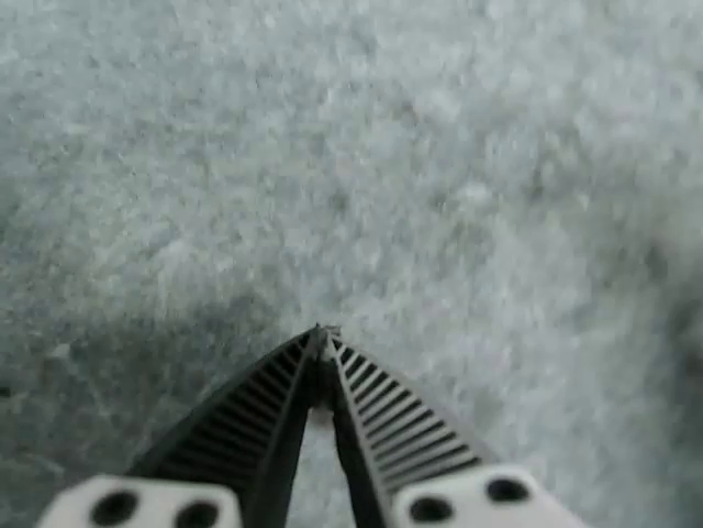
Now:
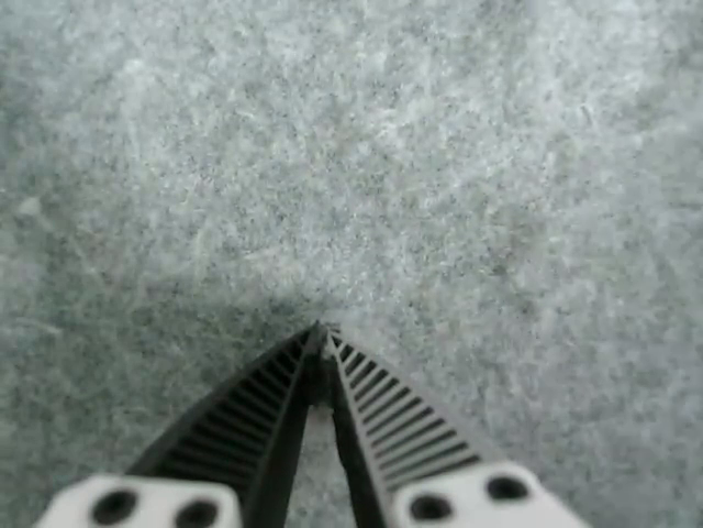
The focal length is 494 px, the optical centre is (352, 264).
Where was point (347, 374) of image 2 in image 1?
on the gripper
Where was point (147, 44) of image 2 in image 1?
[189, 228]
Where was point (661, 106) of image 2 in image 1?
[592, 323]
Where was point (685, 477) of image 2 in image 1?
out of view
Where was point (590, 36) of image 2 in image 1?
[535, 264]
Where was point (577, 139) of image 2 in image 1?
[526, 342]
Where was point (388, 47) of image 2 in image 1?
[380, 253]
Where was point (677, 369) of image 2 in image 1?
out of view
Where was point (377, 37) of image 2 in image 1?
[372, 245]
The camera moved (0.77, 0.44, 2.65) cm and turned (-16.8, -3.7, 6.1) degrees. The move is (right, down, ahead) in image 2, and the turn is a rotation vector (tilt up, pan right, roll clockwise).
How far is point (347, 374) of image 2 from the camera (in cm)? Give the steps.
Match in image 1: it moves with the camera, so can't triangulate
Estimated depth ≈ 10.9 cm
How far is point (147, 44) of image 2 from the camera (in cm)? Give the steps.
Match in image 1: (189, 228)
Lens distortion: small
Without the rotation = (189, 228) rotated by (16.8, 3.7, -6.1) degrees = (204, 94)
Parallax in x = 204 − 147 = 57 px
Pixels from centre = 204 − 352 = -148 px
Depth = (focal length × move right − pixels from centre × move ahead) ÷ parallax = (494 × 0.77 − (-148) × 2.65) ÷ 57 = (380.38 − (-392.2)) ÷ 57 = 772.58 ÷ 57 = 13.6 cm
